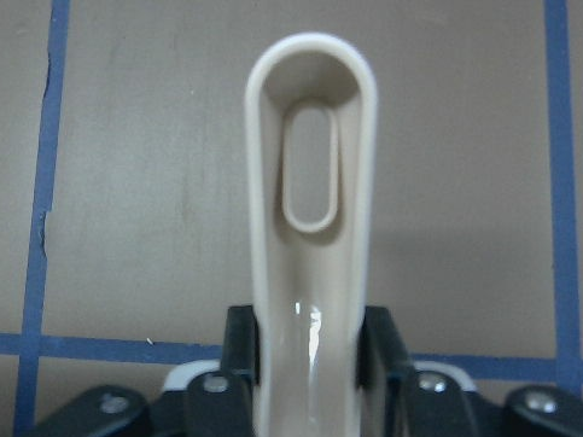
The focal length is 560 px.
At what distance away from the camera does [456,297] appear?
0.799ft

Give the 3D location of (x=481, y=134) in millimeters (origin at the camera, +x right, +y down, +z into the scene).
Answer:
(86, -38, 256)

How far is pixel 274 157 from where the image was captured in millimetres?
162

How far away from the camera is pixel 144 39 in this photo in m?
0.284

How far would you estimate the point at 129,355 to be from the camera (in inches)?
10.00

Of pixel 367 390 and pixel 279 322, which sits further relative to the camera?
pixel 279 322

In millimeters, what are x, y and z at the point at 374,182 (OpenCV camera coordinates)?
(38, -16, 256)

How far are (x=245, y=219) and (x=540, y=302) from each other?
132 millimetres

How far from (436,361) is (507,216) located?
0.070m

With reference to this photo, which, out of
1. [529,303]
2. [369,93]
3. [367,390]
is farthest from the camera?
[529,303]

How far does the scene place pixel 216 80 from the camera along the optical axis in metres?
0.275

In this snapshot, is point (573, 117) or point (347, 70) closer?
point (347, 70)

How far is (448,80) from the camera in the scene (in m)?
0.262

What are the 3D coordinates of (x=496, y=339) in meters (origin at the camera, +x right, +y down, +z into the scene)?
(0.086, 0.051, 0.239)

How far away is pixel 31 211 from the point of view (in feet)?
0.891

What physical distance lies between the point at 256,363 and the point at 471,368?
0.437ft

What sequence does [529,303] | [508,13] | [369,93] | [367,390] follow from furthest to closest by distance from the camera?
[508,13]
[529,303]
[369,93]
[367,390]

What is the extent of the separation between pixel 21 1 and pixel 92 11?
0.043 metres

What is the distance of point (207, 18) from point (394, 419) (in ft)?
0.745

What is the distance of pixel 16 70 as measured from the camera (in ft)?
0.948

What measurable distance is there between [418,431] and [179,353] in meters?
0.178

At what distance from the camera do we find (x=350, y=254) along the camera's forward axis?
0.161m
